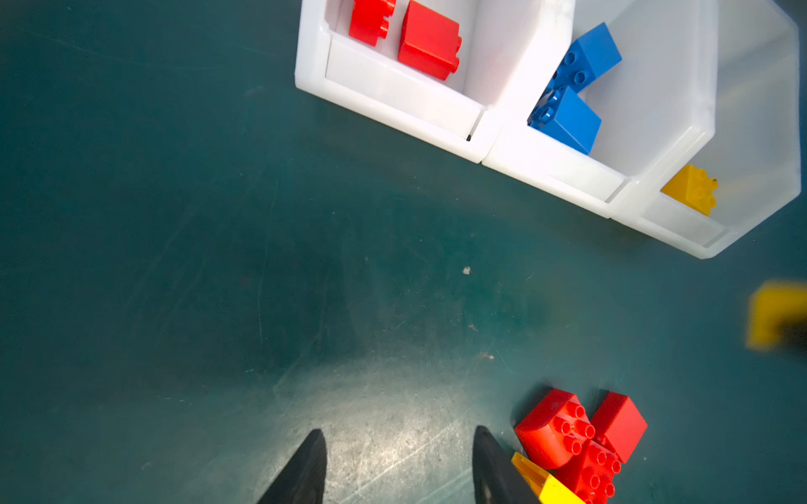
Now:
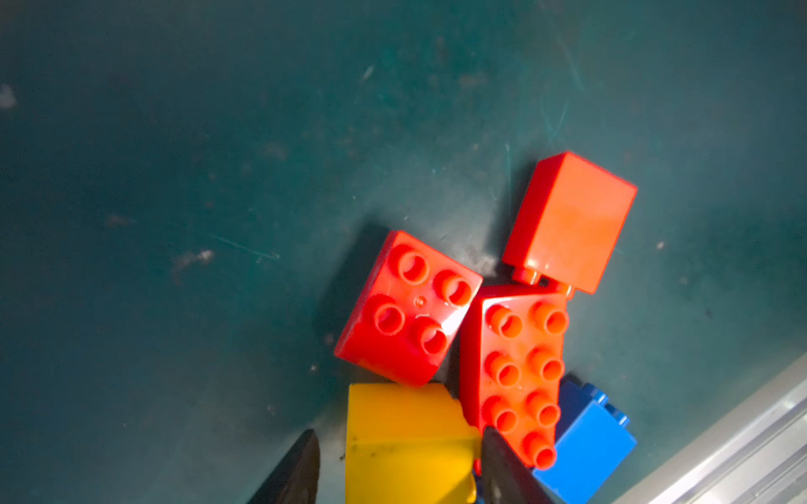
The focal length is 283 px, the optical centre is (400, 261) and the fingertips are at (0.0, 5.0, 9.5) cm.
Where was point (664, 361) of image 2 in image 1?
out of view
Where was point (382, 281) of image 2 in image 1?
[562, 411]
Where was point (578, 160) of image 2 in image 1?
[632, 401]
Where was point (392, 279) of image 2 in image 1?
[566, 413]
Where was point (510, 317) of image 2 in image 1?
[601, 454]
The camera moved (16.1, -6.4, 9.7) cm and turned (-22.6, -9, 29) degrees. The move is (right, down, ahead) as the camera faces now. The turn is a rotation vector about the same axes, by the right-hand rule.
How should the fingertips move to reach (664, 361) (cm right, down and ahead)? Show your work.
Match in image 1: out of view, so can't triangulate
Estimated depth ≈ 13.7 cm
Right of the camera ≈ 12.9 cm
Down from the camera ≈ 4.5 cm
Offset = (right, down, depth) − fingertips = (12.9, 4.5, 13.7) − (0.0, 5.0, 9.5) = (12.9, -0.5, 4.2) cm
Between the fingers? no
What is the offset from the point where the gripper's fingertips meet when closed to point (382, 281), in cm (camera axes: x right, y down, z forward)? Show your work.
Match in image 1: (562, 411)
Lens distortion: small
Without the rotation = (562, 411) rotated by (22.6, 9, -29) degrees = (642, 192)
Disparity in x = 642 − 382 = 260 px
Pixels from centre = 642 − 400 = 242 px
Depth = (focal length × move right − pixels from centre × move ahead) ÷ disparity = (283 × 16.1 − 242 × 9.7) ÷ 260 = (4556.3 − 2347.4) ÷ 260 = 2208.9 ÷ 260 = 8.5 cm
Right of the camera = (x − centre x) × depth ÷ focal length = (382 − 400) × 8.5 ÷ 283 = -0.5 cm
Down from the camera = (y − centre y) × depth ÷ focal length = (281 − 261) × 8.5 ÷ 283 = 0.6 cm
Offset = (right, down, depth) − fingertips = (-0.5, 0.6, 8.5) − (0.0, 5.0, 9.5) = (-0.5, -4.4, -1.0) cm
Between the fingers? no
